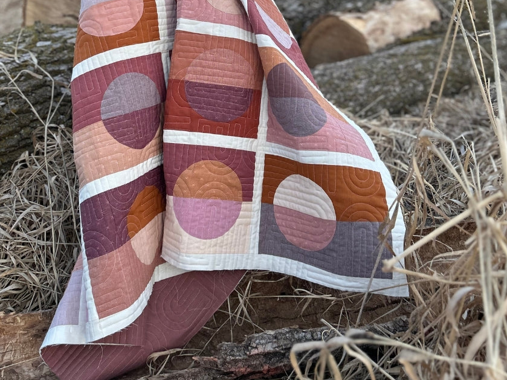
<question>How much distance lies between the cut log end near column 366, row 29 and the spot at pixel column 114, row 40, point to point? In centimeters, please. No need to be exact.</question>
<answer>About 125 centimeters</answer>
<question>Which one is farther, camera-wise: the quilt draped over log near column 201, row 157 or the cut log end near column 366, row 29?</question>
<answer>The cut log end</answer>
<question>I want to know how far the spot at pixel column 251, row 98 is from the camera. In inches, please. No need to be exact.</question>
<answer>About 53 inches</answer>
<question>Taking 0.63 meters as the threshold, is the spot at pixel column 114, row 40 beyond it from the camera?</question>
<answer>Yep</answer>
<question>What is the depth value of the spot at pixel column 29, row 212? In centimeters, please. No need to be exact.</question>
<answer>About 148 centimeters</answer>
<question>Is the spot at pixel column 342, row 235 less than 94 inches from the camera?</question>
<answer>Yep</answer>
